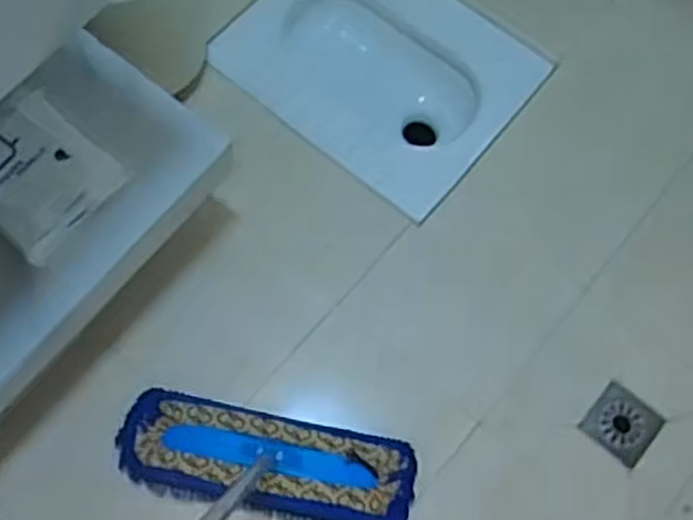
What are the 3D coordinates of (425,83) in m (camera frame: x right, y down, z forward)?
(0.166, -0.373, 1.753)

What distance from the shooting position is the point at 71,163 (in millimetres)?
1178

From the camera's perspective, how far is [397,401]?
1.386 metres

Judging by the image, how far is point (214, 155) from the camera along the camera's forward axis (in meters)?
1.256

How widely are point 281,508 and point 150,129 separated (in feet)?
2.041

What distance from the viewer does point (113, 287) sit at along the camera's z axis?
121.1 cm

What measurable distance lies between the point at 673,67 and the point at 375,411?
0.908 meters

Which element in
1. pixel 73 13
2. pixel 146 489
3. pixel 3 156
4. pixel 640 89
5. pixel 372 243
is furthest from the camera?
pixel 640 89

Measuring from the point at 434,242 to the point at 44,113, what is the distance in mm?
689

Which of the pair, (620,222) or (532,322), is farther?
(620,222)

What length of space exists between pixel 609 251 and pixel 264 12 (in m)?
0.844

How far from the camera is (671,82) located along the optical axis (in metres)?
1.642

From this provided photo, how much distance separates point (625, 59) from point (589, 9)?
138 millimetres

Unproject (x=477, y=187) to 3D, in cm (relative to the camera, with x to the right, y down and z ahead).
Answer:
(25.3, -14.0, 160.8)

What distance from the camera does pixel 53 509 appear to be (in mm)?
1271

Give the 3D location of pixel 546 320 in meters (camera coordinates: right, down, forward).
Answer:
(0.338, 0.103, 1.412)

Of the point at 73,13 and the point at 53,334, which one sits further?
the point at 53,334

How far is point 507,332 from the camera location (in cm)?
140.1

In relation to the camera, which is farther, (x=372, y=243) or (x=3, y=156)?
(x=372, y=243)

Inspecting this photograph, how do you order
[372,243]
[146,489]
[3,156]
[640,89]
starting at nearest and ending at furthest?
1. [3,156]
2. [146,489]
3. [372,243]
4. [640,89]

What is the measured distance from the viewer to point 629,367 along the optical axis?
143.3cm

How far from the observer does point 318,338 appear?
4.643 feet

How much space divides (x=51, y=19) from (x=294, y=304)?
781mm
